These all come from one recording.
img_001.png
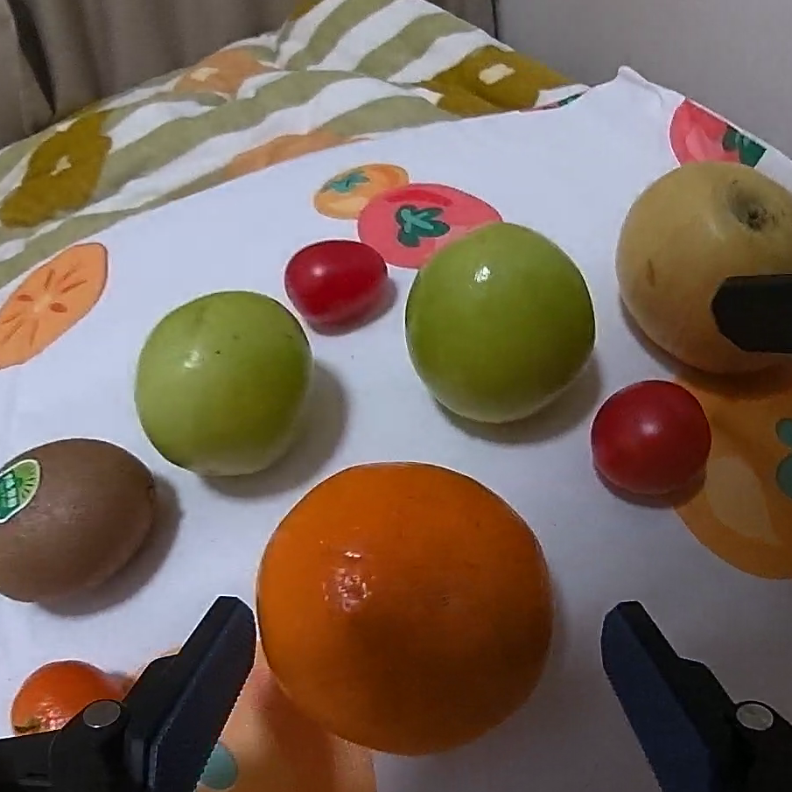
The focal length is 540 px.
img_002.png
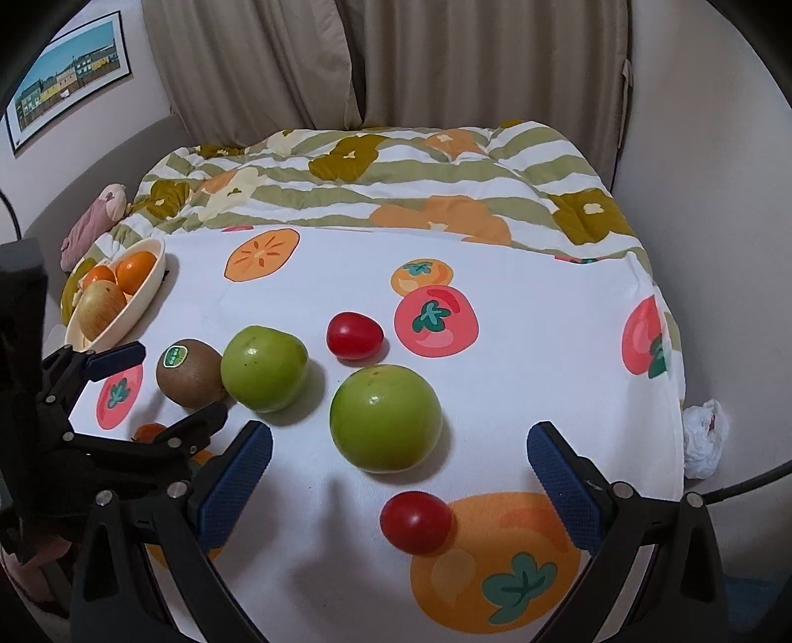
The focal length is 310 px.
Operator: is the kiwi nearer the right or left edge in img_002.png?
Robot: Left.
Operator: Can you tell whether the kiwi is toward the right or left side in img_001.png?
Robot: Left.
